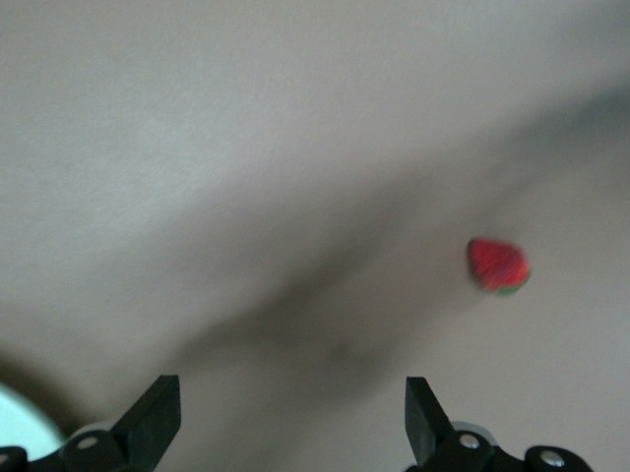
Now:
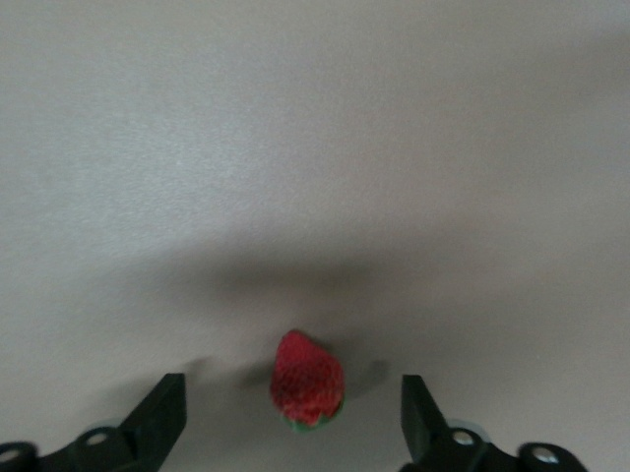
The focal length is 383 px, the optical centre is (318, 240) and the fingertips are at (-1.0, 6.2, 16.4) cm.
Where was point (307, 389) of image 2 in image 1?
[505, 268]
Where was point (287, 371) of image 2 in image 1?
[489, 264]
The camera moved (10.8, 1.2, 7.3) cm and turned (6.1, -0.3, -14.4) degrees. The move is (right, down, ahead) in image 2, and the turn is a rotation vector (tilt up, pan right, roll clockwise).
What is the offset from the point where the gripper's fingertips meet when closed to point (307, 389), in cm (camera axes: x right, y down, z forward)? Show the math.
Match in image 1: (505, 268)
Lens distortion: small
Without the rotation = (505, 268) rotated by (-6.1, 0.3, 14.4) degrees = (493, 356)
Disparity in x = 493 - 307 = 186 px
Pixels from centre = 493 - 318 = 175 px
Depth = (focal length × move right - pixels from centre × move ahead) / disparity = (383 × 10.8 - 175 × 7.3) / 186 = (4136.4 - 1277.5) / 186 = 2858.9 / 186 = 15.4 cm
Right of the camera = (x - centre x) × depth / focal length = (307 - 318) × 15.4 / 383 = -0.4 cm
Down from the camera = (y - centre y) × depth / focal length = (389 - 240) × 15.4 / 383 = 6.0 cm
Offset = (right, down, depth) - fingertips = (-0.4, 6.0, 15.4) - (-1.0, 6.2, 16.4) = (0.6, -0.2, -1.0) cm
If I closed now, would that point be between the fingertips? yes
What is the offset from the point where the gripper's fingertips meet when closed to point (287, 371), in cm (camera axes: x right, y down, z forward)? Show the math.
Match in image 1: (489, 264)
Lens distortion: small
Without the rotation = (489, 264) rotated by (-6.1, 0.3, 14.4) degrees = (478, 348)
Disparity in x = 478 - 287 = 191 px
Pixels from centre = 478 - 318 = 160 px
Depth = (focal length × move right - pixels from centre × move ahead) / disparity = (383 × 10.8 - 160 × 7.3) / 191 = (4136.4 - 1168) / 191 = 2968.4 / 191 = 15.5 cm
Right of the camera = (x - centre x) × depth / focal length = (287 - 318) × 15.5 / 383 = -1.3 cm
Down from the camera = (y - centre y) × depth / focal length = (371 - 240) × 15.5 / 383 = 5.3 cm
Offset = (right, down, depth) - fingertips = (-1.3, 5.3, 15.5) - (-1.0, 6.2, 16.4) = (-0.3, -0.9, -0.9) cm
If I closed now, would that point be between the fingertips? yes
